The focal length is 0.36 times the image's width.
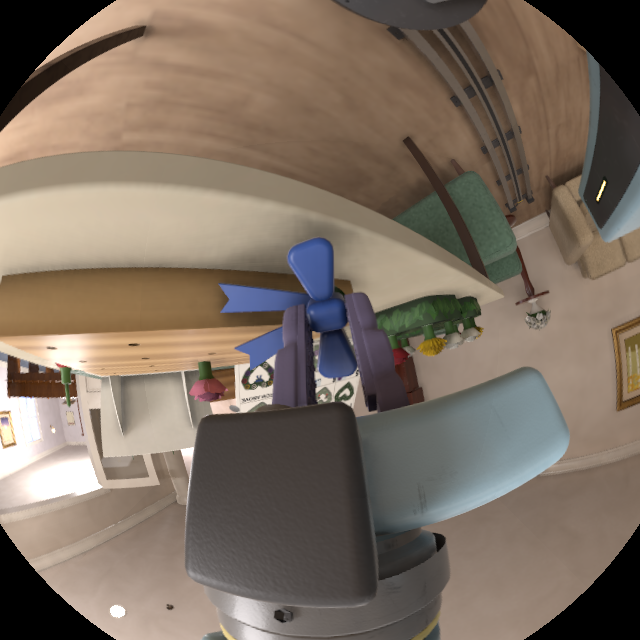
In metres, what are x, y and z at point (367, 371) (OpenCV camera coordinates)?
(0.017, 0.018, 0.078)

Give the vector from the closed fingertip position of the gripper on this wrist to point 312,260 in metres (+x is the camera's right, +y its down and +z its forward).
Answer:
(0.002, -0.024, -0.017)

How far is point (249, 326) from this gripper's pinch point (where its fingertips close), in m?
0.05

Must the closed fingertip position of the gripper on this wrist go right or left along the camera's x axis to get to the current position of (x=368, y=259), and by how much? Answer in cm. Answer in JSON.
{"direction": "right", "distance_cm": 4.3}

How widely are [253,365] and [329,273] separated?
2.96 inches

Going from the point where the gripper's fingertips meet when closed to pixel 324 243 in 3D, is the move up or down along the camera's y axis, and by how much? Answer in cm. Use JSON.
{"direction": "up", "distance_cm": 3.2}

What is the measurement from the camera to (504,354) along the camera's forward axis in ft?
6.15

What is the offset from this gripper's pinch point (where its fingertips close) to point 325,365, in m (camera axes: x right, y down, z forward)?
(0.008, 0.027, 0.000)

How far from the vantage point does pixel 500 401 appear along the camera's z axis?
4.4 centimetres

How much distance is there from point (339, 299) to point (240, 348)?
0.07 meters

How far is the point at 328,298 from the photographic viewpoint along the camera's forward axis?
0.357 ft

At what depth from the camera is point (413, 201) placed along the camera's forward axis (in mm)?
1258

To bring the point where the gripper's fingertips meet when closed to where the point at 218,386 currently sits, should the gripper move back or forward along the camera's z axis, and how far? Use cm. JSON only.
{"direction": "forward", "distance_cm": 14.3}

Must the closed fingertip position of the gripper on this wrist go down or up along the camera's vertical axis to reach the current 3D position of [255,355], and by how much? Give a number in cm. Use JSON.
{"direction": "down", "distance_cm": 2.4}

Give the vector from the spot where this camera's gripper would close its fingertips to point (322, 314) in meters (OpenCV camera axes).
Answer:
(0.006, 0.000, -0.012)

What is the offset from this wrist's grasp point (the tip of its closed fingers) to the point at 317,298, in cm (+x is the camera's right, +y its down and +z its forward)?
(0.4, -0.7, -1.1)

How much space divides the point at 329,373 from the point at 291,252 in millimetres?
65

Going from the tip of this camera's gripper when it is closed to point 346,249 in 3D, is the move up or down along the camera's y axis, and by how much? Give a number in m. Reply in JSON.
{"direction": "up", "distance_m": 0.045}

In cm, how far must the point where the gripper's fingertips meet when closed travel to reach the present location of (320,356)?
2.3

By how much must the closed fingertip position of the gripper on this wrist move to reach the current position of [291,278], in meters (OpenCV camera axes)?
(-0.016, -0.029, 0.052)
